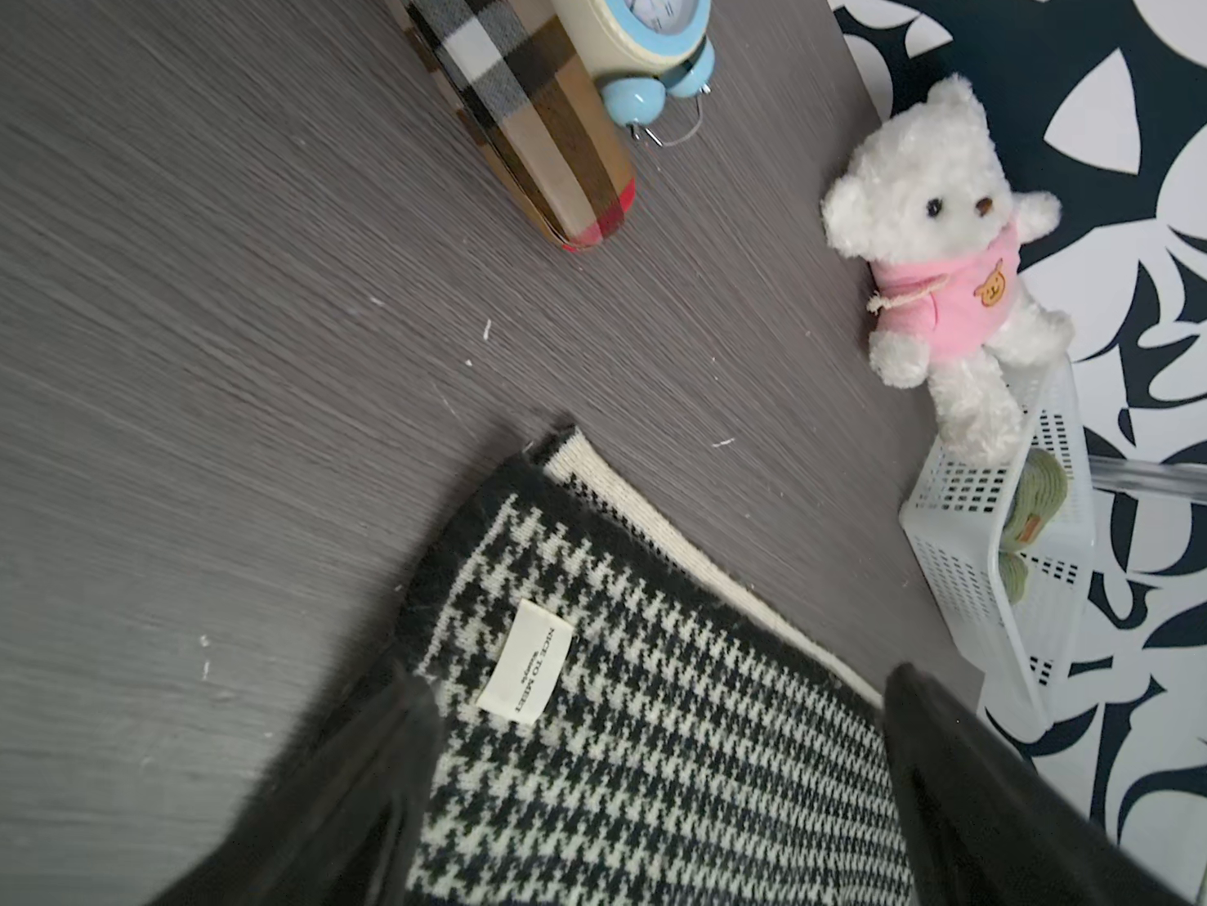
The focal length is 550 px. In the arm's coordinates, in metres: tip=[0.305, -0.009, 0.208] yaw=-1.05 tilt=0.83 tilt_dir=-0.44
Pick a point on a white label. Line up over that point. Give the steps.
White label: at (525, 661)
Where the gripper would land: (356, 513)
Gap right in the image ≈ 0.078 m
Gap up in the image ≈ -0.084 m
Image right, in the arm's axes = (cos(yaw), sin(yaw)) = (cos(-1.05), sin(-1.05)) = (0.498, -0.867)
Image up, in the arm's axes = (-sin(yaw), cos(yaw)) = (0.867, 0.498)
Move = gap right * image right + gap up * image up = 0.078 * (0.498, -0.867) + (-0.084) * (0.867, 0.498) = (-0.034, -0.109) m
Goal = tip + move = (0.305, -0.009) + (-0.034, -0.109) = (0.271, -0.118) m
Distance to move = sqrt((-0.034)^2 + (-0.109)^2) = 0.114 m
Lined up before the move (within 0.02 m)? 0.114 >= 0.02, so no
